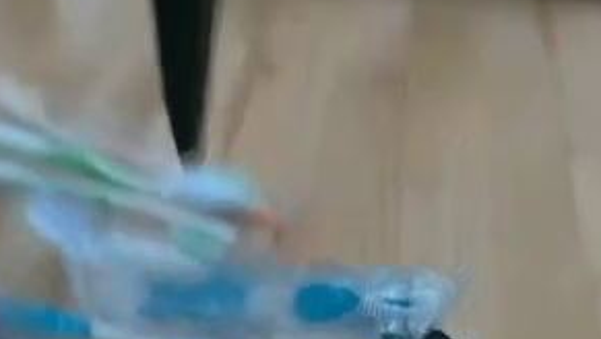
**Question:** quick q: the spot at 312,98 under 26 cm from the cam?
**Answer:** No.

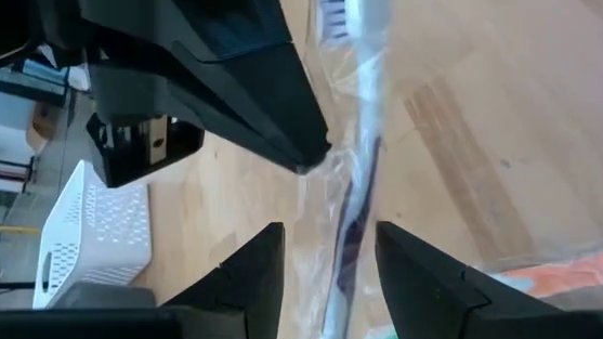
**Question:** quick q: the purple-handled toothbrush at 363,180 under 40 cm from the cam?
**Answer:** Yes.

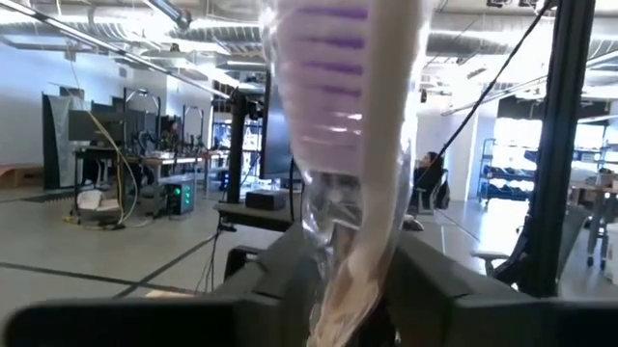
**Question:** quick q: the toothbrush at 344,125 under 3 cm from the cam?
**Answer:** No.

